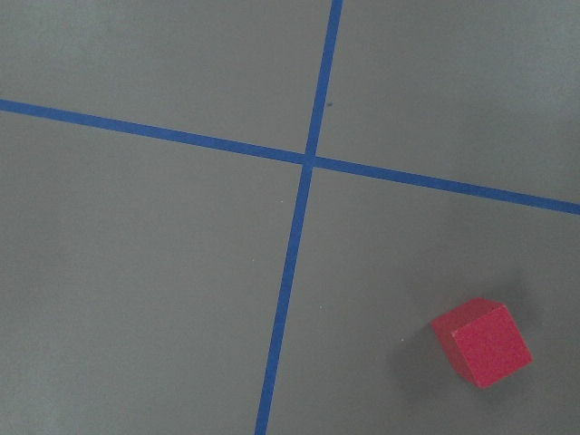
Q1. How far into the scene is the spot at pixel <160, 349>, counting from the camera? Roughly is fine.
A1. Around 38cm.

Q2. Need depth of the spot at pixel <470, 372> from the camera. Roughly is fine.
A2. Around 34cm.

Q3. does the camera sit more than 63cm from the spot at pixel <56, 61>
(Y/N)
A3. N.

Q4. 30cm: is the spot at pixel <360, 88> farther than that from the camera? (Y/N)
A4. Y.

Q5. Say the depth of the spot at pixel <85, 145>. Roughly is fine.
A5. Around 38cm.

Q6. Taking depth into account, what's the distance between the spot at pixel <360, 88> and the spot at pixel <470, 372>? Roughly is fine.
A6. Around 27cm.

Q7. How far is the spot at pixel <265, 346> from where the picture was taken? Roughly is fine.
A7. Around 38cm.

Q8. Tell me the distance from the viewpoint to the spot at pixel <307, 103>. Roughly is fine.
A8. Around 39cm.

